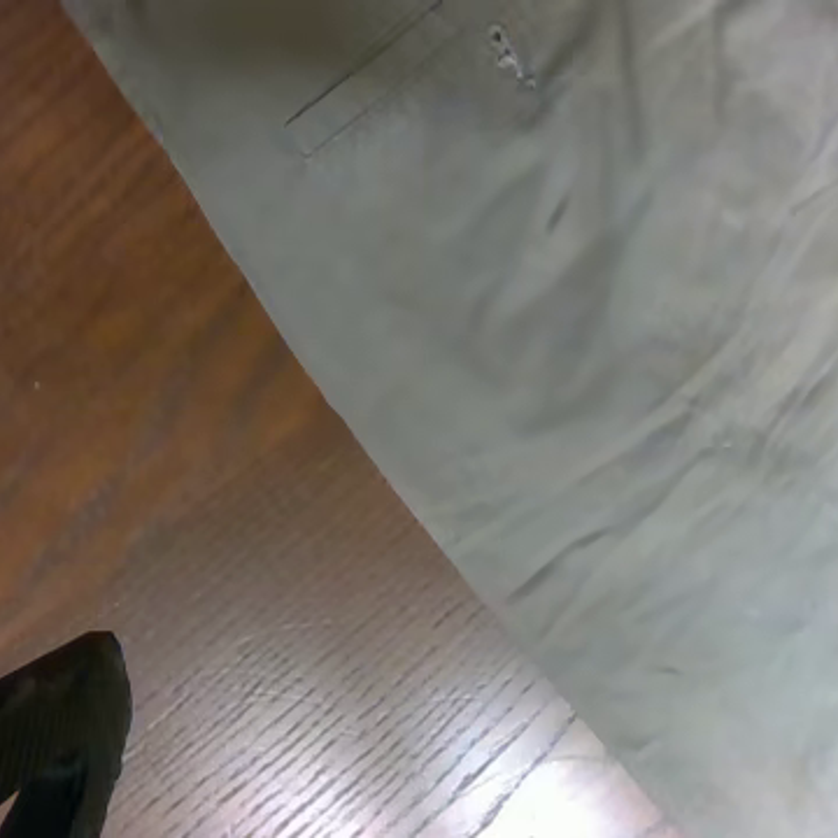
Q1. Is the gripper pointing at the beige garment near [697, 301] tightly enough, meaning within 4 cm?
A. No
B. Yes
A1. A. No

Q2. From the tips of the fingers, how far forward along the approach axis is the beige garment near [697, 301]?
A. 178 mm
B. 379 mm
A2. A. 178 mm

